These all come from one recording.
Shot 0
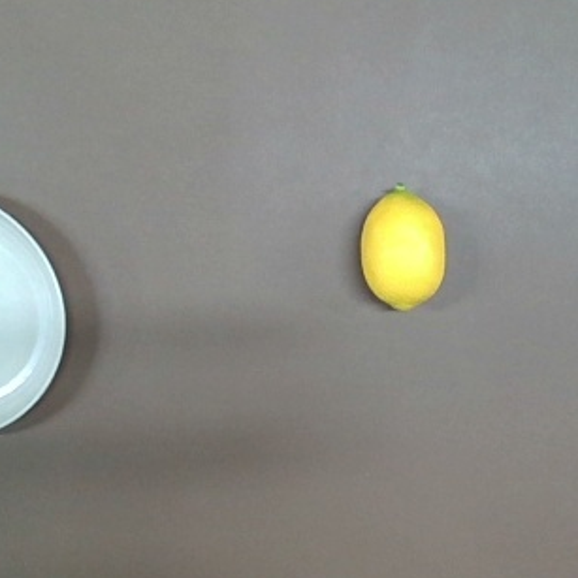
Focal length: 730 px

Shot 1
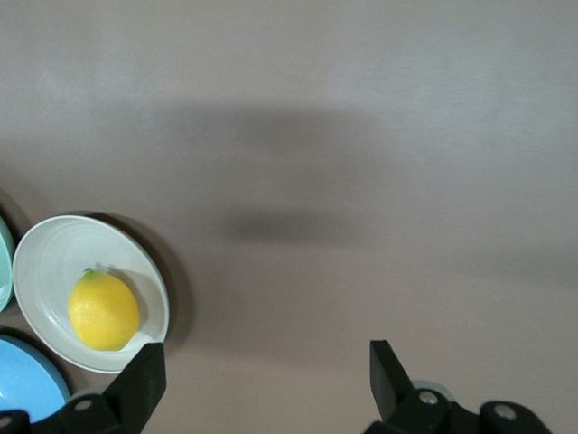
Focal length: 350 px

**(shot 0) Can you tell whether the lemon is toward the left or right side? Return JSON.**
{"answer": "right"}

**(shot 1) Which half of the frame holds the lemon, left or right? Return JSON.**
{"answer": "left"}

